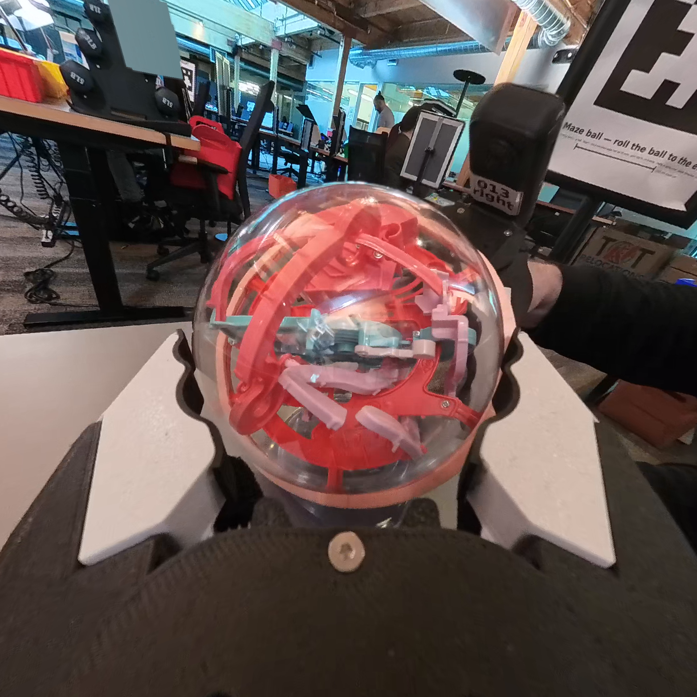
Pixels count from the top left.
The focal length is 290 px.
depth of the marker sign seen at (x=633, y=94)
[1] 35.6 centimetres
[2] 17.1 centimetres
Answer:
[1] 35.6 centimetres
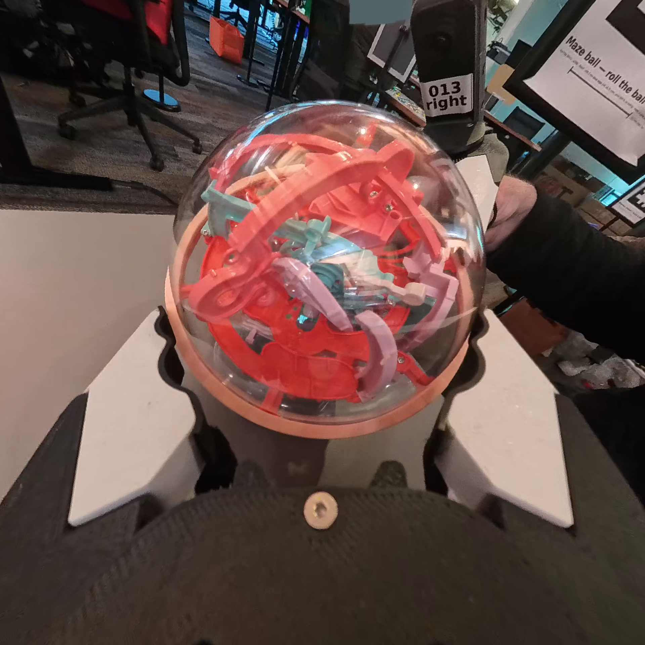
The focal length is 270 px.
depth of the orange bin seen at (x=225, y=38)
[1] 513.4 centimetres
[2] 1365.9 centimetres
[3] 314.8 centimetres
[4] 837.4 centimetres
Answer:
[3] 314.8 centimetres
